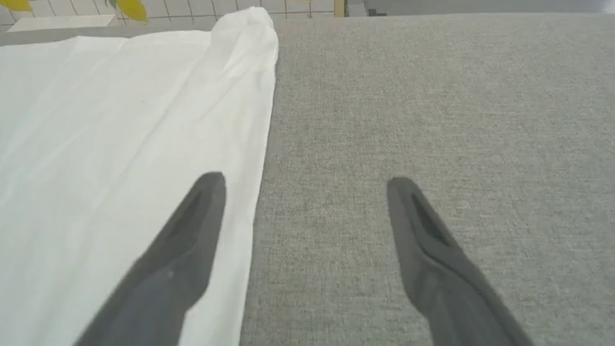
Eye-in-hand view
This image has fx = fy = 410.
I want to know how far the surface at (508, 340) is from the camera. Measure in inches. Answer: Looks like 2.7 inches.
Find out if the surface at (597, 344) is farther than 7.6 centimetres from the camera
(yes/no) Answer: yes
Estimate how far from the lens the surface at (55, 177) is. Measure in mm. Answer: Its depth is about 187 millimetres.
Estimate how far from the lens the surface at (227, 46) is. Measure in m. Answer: Looks like 0.263 metres.
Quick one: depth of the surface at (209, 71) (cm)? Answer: About 24.4 centimetres from the camera.
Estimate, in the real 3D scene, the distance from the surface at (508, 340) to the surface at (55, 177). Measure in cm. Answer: That's roughly 19.5 centimetres.
